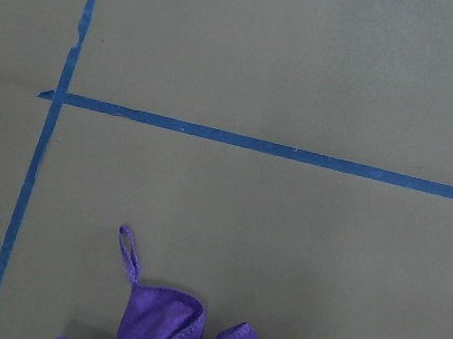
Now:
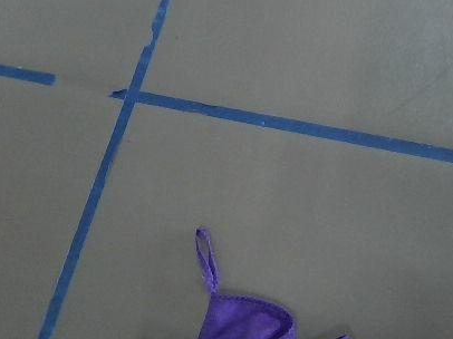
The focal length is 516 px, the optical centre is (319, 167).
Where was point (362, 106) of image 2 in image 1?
[272, 117]
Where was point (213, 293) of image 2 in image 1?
[134, 284]
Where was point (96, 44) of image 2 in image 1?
[23, 42]
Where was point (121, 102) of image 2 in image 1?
[49, 102]
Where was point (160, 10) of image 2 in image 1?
[85, 12]
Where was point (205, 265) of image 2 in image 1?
[128, 259]
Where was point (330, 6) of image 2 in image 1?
[248, 18]
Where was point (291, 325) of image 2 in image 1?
[201, 312]
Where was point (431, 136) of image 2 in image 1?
[331, 148]
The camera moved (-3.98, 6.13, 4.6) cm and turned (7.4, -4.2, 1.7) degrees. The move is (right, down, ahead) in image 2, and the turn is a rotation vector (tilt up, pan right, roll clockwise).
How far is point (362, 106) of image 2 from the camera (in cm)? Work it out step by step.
Same point in image 1: (272, 117)
Lens distortion: small
With the camera's turn undone = (272, 117) rotated by (-7.4, 4.2, -1.7) degrees = (310, 185)
Parallax in y = 185 − 106 = 79 px
Pixels from centre = 185 − 167 = 18 px
Depth = (focal length × move down − pixels from centre × move ahead) ÷ parallax = (516 × 6.13 − 18 × 4.6) ÷ 79 = (3163.08 − 82.8) ÷ 79 = 3080.28 ÷ 79 = 39.0 cm
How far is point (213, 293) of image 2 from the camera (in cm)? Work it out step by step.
Same point in image 1: (134, 284)
Lens distortion: small
With the camera's turn undone = (134, 284) rotated by (-7.4, 4.2, -1.7) degrees = (174, 358)
Parallax in y = 358 − 293 = 65 px
Pixels from centre = 358 − 167 = 191 px
Depth = (focal length × move down − pixels from centre × move ahead) ÷ parallax = (516 × 6.13 − 191 × 4.6) ÷ 65 = (3163.08 − 878.6) ÷ 65 = 2284.48 ÷ 65 = 35.1 cm
